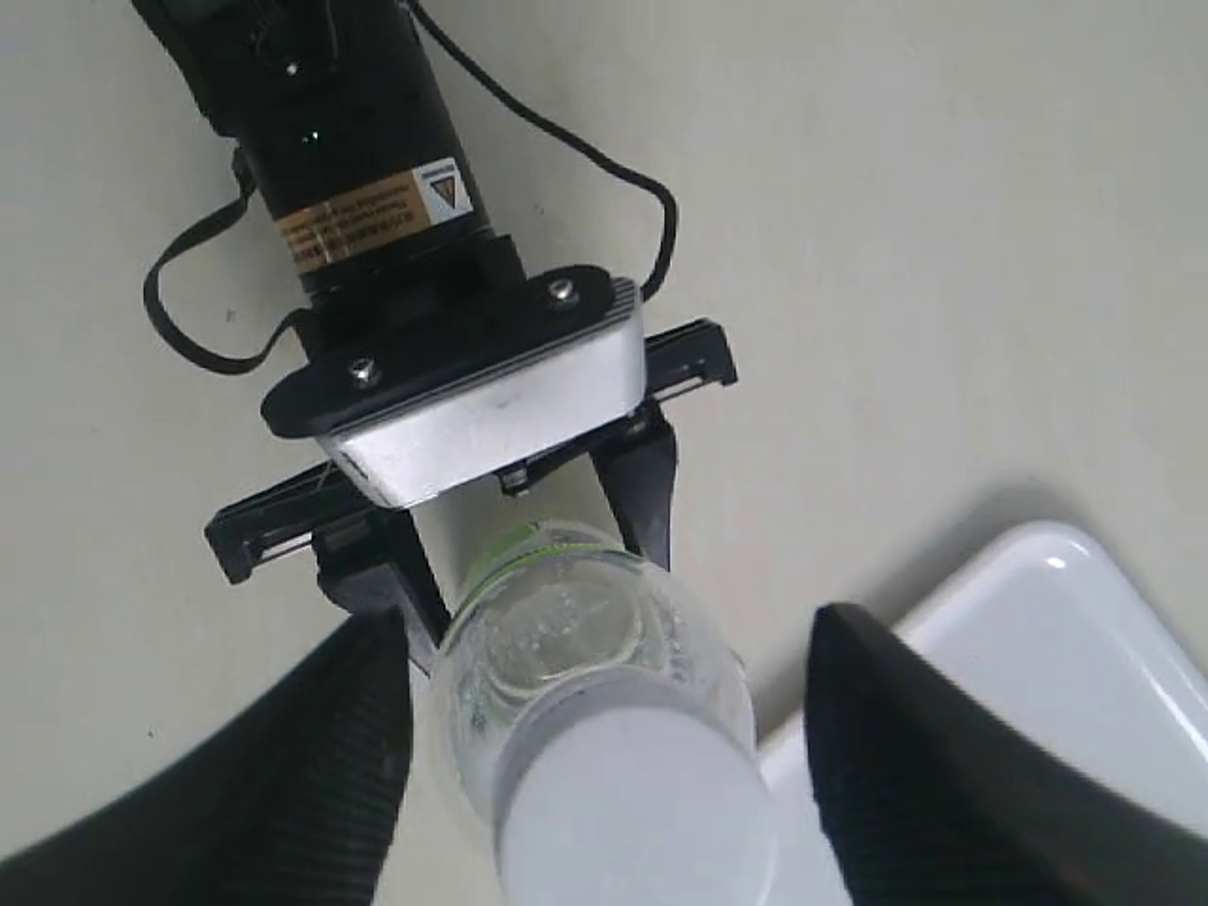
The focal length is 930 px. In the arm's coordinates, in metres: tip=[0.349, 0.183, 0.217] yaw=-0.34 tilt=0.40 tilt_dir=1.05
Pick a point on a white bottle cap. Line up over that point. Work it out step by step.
White bottle cap: at (644, 823)
Spot straight below the gripper: (580, 606)
Offset right in the image ≈ 0.005 m
Offset up in the image ≈ -0.020 m
Image right, in the arm's axes = (cos(yaw), sin(yaw)) = (cos(-0.34), sin(-0.34)) = (0.943, -0.333)
Image up, in the arm's axes = (-sin(yaw), cos(yaw)) = (0.333, 0.943)
Move = offset right × image right + offset up × image up = 0.005 × (0.943, -0.333) + (-0.020) × (0.333, 0.943) = (-0.002, -0.021) m
Target = tip + move = (0.349, 0.183) + (-0.002, -0.021) = (0.347, 0.162) m
Distance to move = √((-0.002)² + (-0.021)²) = 0.021 m
Lined up before the move (within 0.02 m)? 0.021 ≥ 0.02, so no
